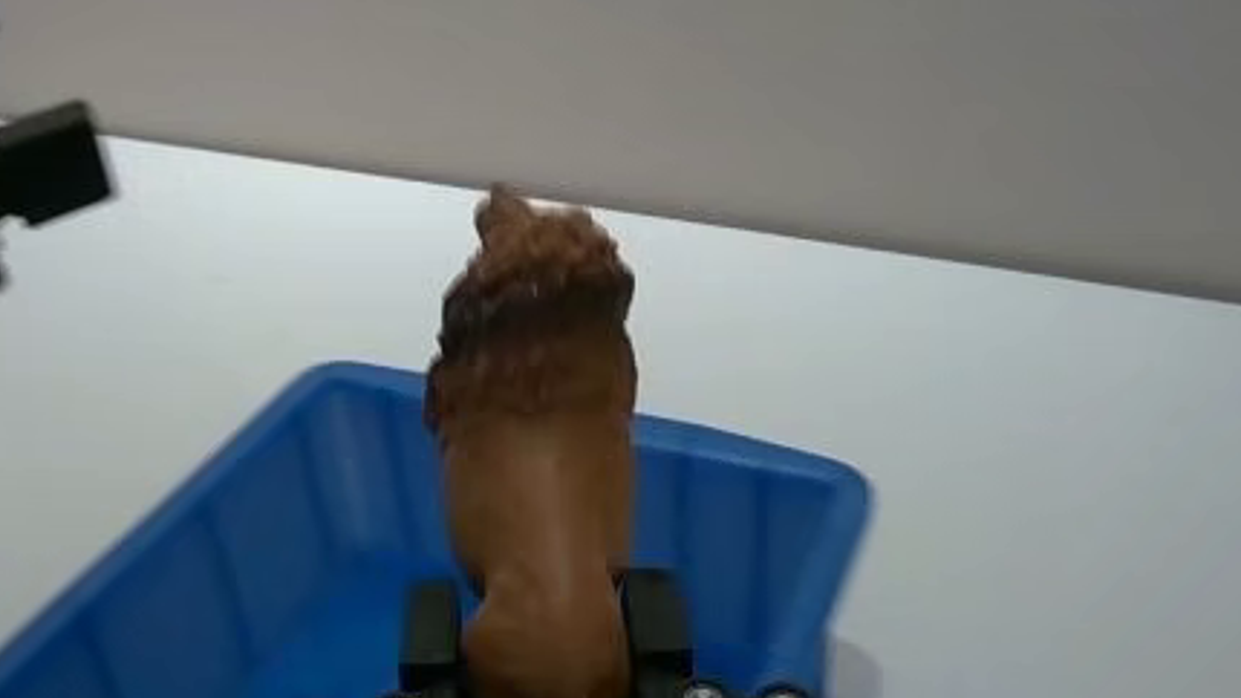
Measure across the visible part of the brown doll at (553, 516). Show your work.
Physical size ≈ 2.7 cm
Opposite edges: (449, 514), (633, 518)
Apparent size = √((633 − 449)² + (518 − 514)²) = 184 px
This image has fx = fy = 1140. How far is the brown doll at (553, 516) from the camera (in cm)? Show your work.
Distance from the camera = focal length × physical size ÷ apparent size = 1140 × 2.7 ÷ 184 = 16.7 cm
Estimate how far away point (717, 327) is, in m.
0.497
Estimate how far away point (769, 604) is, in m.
0.324
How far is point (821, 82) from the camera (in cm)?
52.1
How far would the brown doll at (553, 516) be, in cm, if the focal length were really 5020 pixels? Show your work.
Distance from the camera = focal length × physical size ÷ apparent size = 5020 × 2.7 ÷ 184 = 73.7 cm
